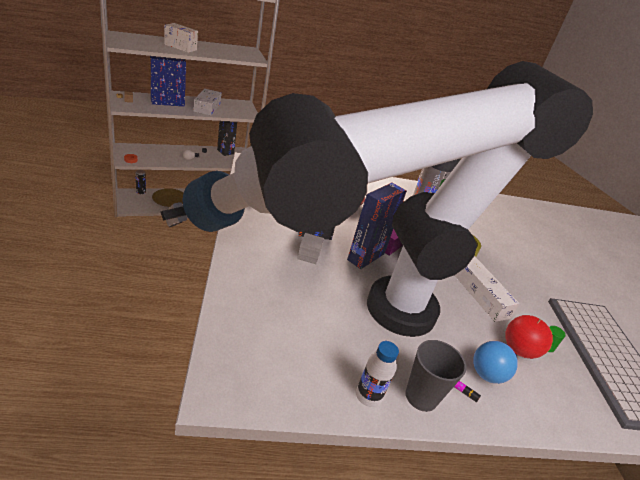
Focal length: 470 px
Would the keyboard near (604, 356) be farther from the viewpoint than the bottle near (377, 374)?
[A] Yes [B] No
A
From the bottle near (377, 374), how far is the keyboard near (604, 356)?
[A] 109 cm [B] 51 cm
B
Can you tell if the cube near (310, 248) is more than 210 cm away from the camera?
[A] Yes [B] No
B
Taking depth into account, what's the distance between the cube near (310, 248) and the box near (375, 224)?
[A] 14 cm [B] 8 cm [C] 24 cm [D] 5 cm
A
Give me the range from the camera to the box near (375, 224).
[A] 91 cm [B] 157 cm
A
